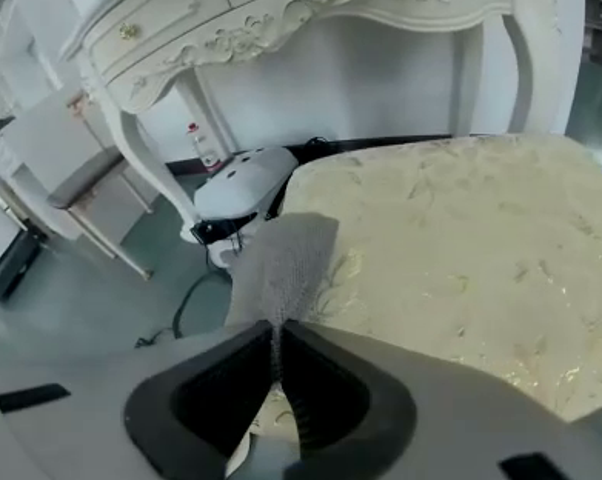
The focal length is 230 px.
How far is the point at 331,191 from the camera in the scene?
0.679 feet

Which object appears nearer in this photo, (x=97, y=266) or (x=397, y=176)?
(x=397, y=176)

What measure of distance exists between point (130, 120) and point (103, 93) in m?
0.105

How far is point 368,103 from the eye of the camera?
71.1cm

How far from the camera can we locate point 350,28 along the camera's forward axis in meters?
0.521

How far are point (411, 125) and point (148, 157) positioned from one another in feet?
2.922

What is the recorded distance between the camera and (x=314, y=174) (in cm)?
22.6

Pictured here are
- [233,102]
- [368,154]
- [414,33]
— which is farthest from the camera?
[233,102]

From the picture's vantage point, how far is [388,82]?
63.2 centimetres

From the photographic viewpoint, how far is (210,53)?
29.3cm

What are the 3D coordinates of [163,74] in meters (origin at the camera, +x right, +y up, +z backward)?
(-0.263, 0.313, -0.331)

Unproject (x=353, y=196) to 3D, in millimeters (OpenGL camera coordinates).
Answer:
(46, 37, -197)

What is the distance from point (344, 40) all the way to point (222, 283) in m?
0.849

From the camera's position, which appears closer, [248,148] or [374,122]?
[374,122]

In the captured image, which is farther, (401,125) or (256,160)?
(401,125)

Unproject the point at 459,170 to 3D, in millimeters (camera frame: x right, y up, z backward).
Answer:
(141, 57, -180)

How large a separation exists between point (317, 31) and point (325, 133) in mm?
375

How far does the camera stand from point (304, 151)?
908 mm

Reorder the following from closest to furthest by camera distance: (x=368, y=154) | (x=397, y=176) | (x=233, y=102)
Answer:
(x=397, y=176) → (x=368, y=154) → (x=233, y=102)

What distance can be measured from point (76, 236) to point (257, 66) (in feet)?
5.185

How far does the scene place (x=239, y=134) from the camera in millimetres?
934

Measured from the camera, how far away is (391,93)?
66.0cm

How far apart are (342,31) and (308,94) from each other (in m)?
0.246
